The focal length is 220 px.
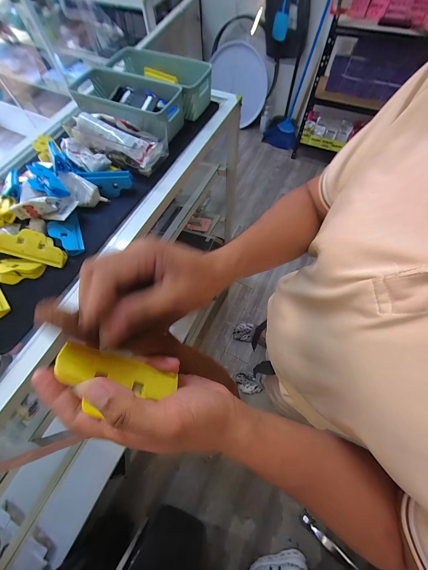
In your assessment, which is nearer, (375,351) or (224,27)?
(375,351)

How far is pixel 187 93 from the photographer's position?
457 millimetres

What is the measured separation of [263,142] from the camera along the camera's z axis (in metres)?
2.08

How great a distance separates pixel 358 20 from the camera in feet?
4.13

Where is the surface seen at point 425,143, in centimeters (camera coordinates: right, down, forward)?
(16.3, -10.9, 16.7)

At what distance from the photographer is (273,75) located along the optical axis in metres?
1.93

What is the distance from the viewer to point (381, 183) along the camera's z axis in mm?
193

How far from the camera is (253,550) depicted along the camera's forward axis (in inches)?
39.54

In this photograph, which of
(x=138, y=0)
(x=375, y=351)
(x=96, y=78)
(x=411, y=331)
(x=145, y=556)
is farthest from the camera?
(x=145, y=556)

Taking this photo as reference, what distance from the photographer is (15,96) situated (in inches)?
55.03

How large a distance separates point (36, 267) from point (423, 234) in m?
0.48

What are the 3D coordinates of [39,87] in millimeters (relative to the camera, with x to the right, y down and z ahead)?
(-1019, -1155, 1269)

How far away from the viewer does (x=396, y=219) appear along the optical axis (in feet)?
0.56

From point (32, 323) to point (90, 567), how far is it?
101.4 centimetres

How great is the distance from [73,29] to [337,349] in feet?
7.77

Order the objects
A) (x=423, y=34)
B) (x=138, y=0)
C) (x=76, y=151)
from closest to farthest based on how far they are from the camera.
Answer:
1. (x=76, y=151)
2. (x=138, y=0)
3. (x=423, y=34)

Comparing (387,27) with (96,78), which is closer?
(96,78)

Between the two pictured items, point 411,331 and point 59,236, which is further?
point 59,236

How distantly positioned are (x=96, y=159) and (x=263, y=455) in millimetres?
521

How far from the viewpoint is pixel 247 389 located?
3.923 feet

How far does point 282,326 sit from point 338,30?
76.95 inches

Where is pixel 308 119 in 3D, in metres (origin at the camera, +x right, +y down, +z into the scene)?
(0.759, -1.335, 1.754)

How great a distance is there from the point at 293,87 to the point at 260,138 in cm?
48.0
